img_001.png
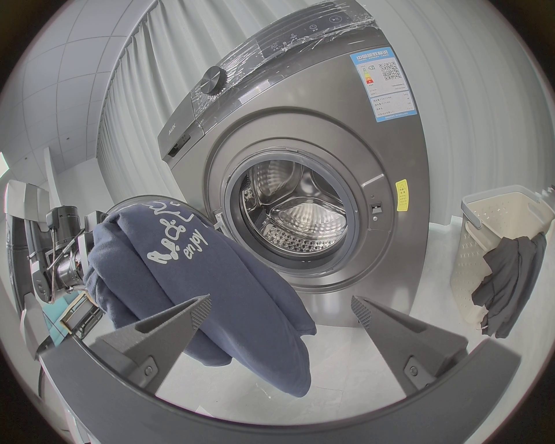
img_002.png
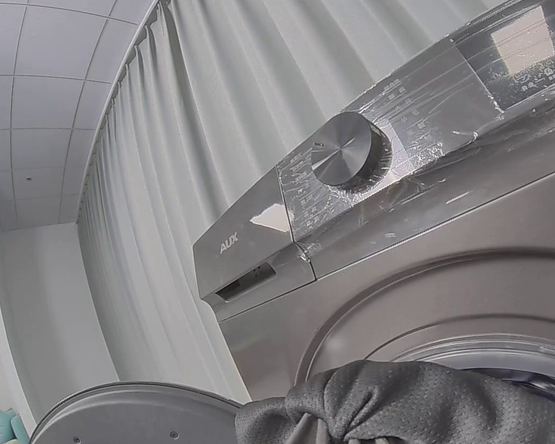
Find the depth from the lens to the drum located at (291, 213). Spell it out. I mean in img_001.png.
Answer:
Sixty-seven centimetres.
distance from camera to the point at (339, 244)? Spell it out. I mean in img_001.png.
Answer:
Thirty-six centimetres.
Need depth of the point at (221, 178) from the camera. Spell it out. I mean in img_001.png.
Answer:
Thirty-four centimetres.
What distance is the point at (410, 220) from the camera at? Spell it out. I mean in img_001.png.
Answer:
Twenty-one centimetres.
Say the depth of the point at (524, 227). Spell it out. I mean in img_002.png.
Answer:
Thirteen centimetres.
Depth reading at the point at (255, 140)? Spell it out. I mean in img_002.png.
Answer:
One hundred seven centimetres.
